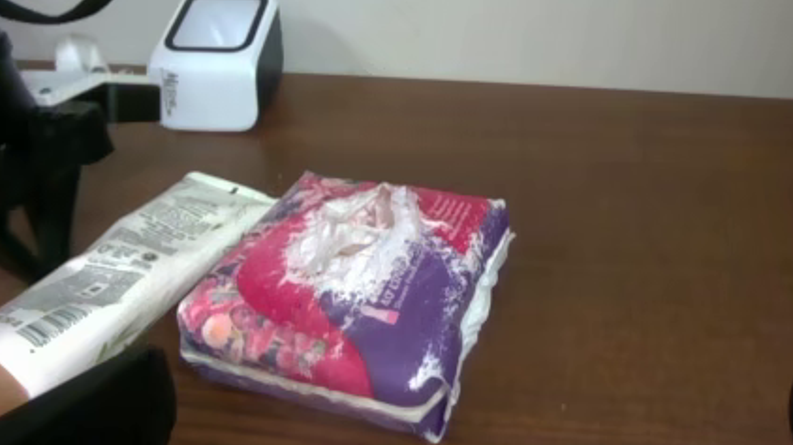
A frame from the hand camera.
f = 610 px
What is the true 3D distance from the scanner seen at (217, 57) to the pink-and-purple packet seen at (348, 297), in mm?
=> approx 317 millimeters
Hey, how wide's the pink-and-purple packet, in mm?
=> Best guess: 126 millimeters.
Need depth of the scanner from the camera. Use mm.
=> About 500 millimeters.
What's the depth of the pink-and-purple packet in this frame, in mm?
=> Somewhere near 265 millimeters.
